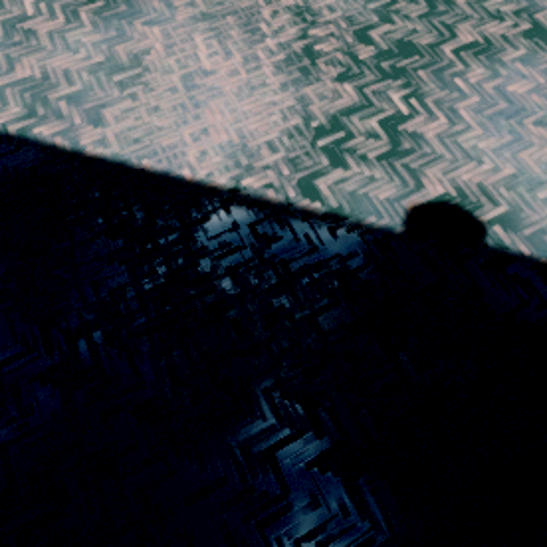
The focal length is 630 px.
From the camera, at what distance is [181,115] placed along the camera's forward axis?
7.32m

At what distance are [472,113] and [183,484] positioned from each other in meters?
4.87

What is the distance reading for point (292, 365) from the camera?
19.6 ft

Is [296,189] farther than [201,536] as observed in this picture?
Yes

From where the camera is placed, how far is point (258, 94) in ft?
24.4

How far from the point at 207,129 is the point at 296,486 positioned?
12.5ft

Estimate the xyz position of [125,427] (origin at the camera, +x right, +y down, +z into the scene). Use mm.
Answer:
(-1195, 1198, 5834)

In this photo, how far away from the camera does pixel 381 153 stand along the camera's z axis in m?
6.95

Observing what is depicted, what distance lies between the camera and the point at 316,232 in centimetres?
654

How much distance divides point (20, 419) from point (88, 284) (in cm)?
124

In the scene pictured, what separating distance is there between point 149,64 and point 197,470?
4711 millimetres

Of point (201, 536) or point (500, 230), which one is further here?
point (500, 230)

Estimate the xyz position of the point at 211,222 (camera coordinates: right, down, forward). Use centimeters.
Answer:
(-63, -56, 666)

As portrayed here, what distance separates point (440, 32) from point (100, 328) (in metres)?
5.44

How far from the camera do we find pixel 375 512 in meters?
5.43

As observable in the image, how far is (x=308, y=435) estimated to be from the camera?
571 centimetres

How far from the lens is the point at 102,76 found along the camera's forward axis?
766 cm

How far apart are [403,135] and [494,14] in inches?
102

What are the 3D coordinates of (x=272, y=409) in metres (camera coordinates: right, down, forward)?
(0.02, 1.09, 5.82)

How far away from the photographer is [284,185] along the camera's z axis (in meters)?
6.82
